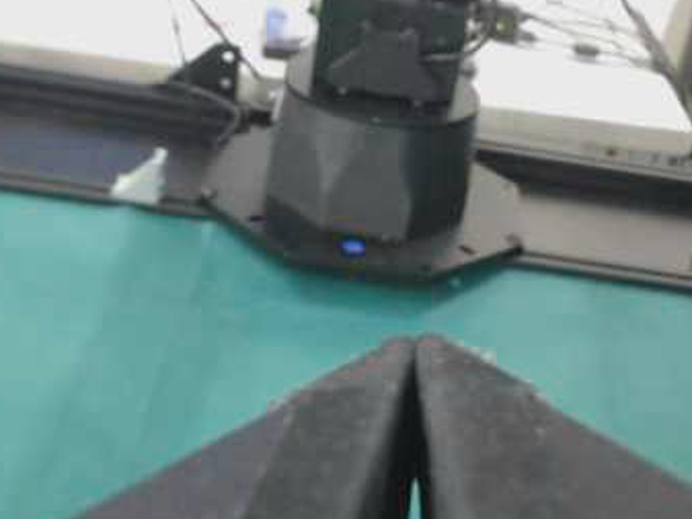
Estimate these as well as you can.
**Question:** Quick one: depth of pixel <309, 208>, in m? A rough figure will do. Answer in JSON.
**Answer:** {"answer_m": 0.76}

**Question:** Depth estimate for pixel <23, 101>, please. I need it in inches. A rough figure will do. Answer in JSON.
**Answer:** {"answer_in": 34}

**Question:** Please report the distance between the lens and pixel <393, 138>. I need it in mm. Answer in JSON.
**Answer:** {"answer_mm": 731}

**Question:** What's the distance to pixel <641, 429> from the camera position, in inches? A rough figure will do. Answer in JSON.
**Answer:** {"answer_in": 26}

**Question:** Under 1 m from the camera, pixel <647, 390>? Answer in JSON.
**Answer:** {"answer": true}

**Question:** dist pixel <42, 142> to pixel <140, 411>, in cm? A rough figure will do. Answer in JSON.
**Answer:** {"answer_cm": 26}

